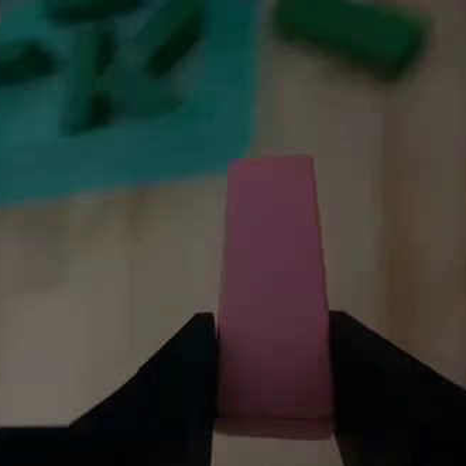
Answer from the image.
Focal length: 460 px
To pick up the pink block, how wide is it across (cm)?
Answer: 2.4 centimeters
